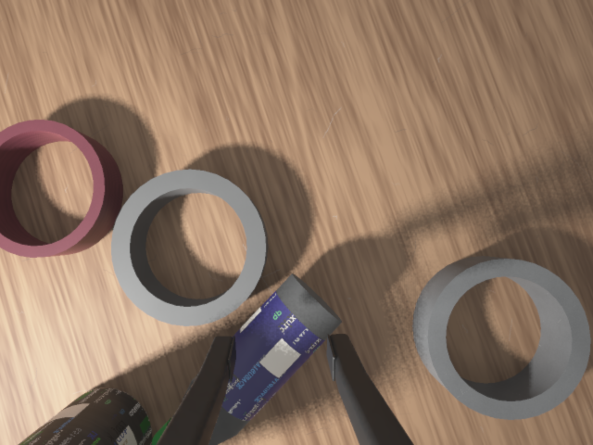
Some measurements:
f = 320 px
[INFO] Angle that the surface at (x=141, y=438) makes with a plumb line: 0°
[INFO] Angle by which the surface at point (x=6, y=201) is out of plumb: 0°
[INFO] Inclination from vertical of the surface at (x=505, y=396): 0°
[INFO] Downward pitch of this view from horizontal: 87°
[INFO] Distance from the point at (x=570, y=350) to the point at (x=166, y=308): 25.2 centimeters
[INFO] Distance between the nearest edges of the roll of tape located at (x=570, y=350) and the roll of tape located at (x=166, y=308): 10.8 centimeters
